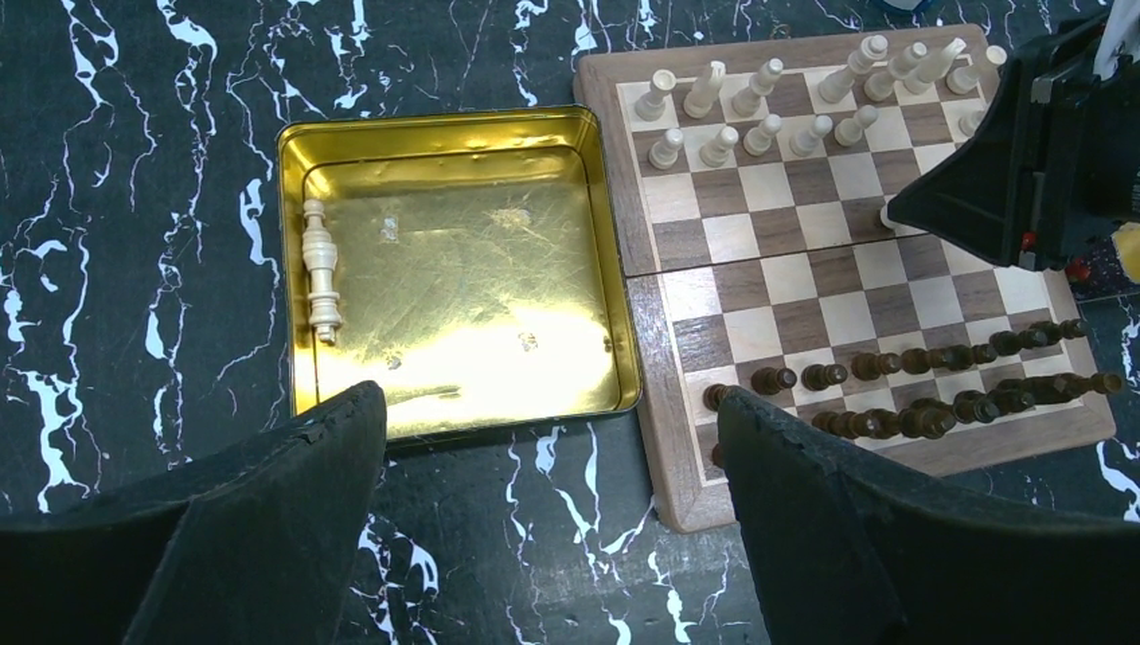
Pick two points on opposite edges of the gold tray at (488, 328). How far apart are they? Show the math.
True span ≈ 17.0 cm
Edges: (448, 115), (469, 428)
Apparent span = sqrt((469 - 448)^2 + (428 - 115)^2) = 314 px
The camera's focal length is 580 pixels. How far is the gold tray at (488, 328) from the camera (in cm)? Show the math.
Distance = focal length * true span / apparent span = 580 * 17.0 / 314 = 31.4 cm
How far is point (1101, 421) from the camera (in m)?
0.35
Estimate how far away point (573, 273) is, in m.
0.35
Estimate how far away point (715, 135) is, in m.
0.35
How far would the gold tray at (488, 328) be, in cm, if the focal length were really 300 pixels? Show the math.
Distance = focal length * true span / apparent span = 300 * 17.0 / 314 = 16.2 cm
